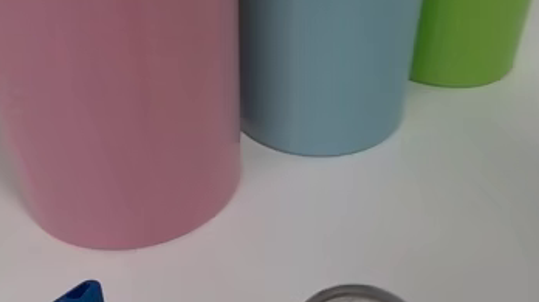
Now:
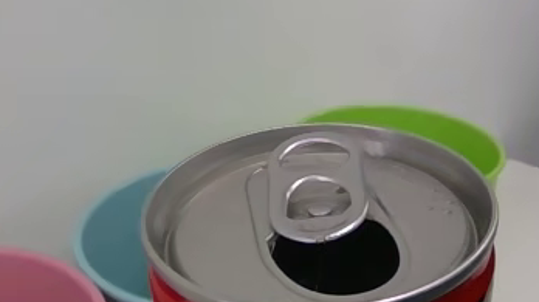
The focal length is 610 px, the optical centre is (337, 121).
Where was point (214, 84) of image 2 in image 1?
out of view
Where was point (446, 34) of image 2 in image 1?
out of view
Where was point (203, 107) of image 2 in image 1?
out of view
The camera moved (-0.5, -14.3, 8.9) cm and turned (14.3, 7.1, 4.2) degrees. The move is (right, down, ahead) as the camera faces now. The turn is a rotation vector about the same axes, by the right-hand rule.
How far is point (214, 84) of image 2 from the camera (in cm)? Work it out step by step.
Same point in image 1: out of view, so can't triangulate
Estimated depth ≈ 51.3 cm
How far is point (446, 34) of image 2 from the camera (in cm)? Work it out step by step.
Same point in image 1: out of view, so can't triangulate
Estimated depth ≈ 77.4 cm
